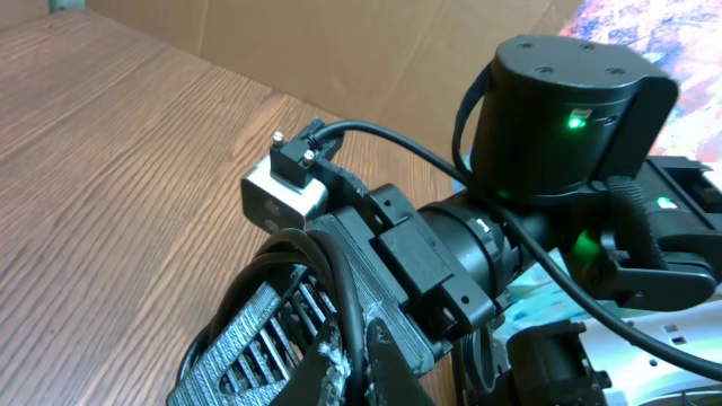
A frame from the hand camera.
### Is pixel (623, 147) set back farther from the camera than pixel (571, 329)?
No.

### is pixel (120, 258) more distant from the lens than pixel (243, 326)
Yes.

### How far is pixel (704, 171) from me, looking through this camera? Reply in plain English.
Relative to the camera, pixel (704, 171) sits at a depth of 0.200 meters.

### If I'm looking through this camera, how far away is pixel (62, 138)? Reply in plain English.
Pixel (62, 138) is at a depth of 0.453 meters.

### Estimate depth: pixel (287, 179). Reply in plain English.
In camera coordinates, pixel (287, 179) has a depth of 0.180 meters.

